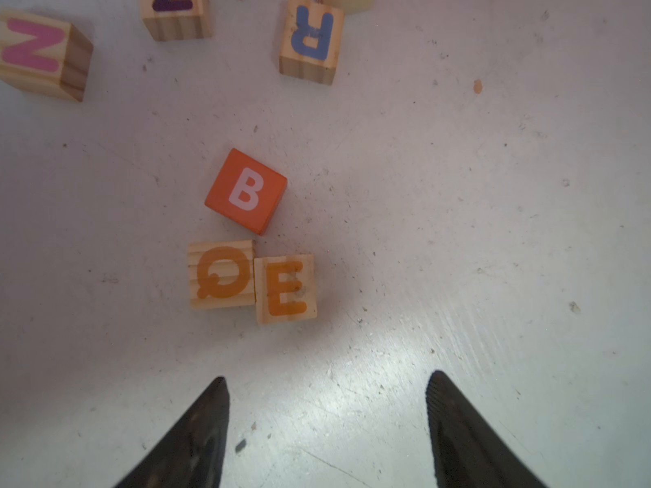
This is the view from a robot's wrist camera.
(1) Camera-wise, the surface at x=287, y=449 or the surface at x=619, y=427, which is closer? Tell me briefly.
Solution: Going with the surface at x=287, y=449.
(2) Would you say the surface at x=107, y=465 lies more than 29 cm from where the camera is?
Solution: No.
(3) The surface at x=390, y=37 — depth? Answer in a sentence.
Solution: Its depth is about 15.5 cm.
(4) Camera distance of the surface at x=1, y=119? Tell me briefly.
Solution: Close to 12.8 cm.
